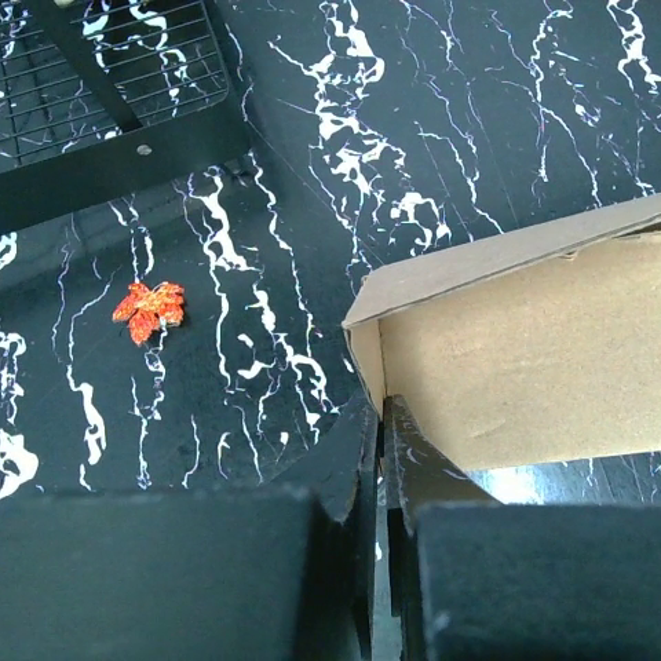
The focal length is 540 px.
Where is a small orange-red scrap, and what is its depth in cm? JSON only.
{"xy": [148, 309], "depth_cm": 34.7}
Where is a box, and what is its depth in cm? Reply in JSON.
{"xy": [579, 336], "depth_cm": 15.3}
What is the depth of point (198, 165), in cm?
34.8
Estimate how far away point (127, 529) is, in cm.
3.5
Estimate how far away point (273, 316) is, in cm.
34.9
